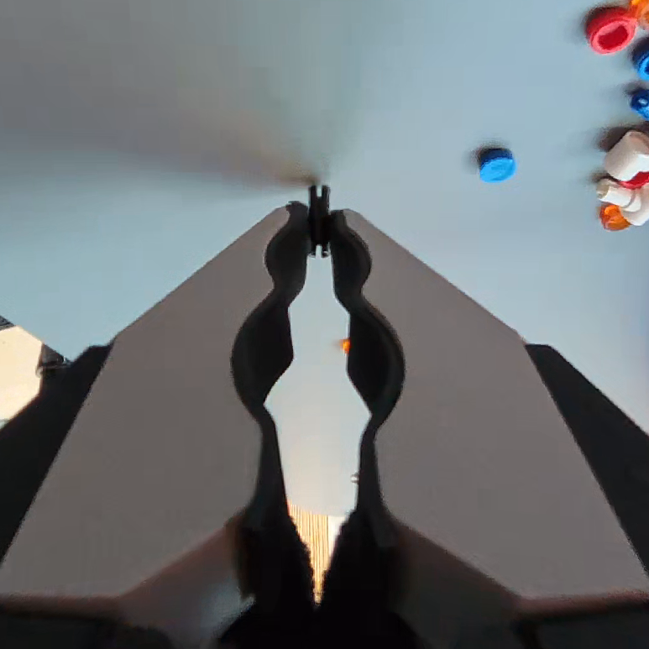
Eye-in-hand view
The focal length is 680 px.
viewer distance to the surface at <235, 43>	11.9 centimetres.
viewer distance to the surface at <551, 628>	6.4 centimetres.
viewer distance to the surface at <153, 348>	9.5 centimetres.
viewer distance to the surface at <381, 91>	13.0 centimetres.
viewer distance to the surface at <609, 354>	23.9 centimetres.
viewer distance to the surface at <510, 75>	12.7 centimetres.
